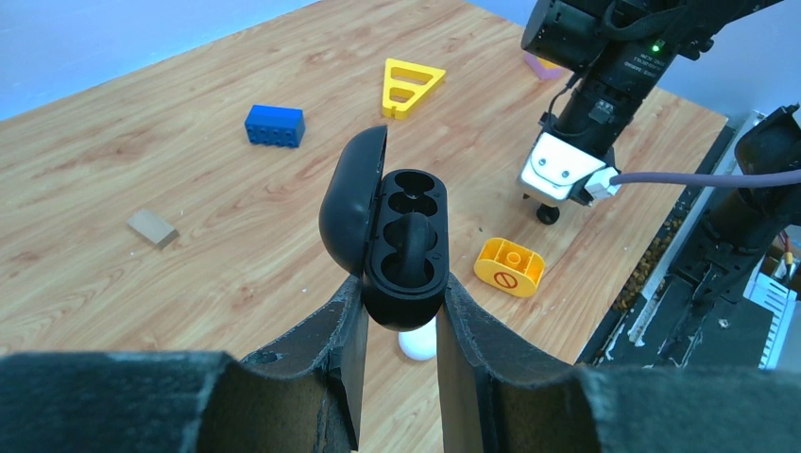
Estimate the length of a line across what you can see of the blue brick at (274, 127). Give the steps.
Actual size ≈ 4.7 cm
Edges: (273, 144), (276, 107)
Size in pixels = √((276 − 273)² + (144 − 107)²) = 37 px
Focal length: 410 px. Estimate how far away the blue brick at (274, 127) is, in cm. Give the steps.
Depth = focal length × actual size / size in pixels = 410 × 4.7 / 37 = 52.1 cm
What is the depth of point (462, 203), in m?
0.484
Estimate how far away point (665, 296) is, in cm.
42.5
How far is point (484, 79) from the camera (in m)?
0.647
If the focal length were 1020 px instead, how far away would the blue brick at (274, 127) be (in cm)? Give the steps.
Depth = focal length × actual size / size in pixels = 1020 × 4.7 / 37 = 129.6 cm
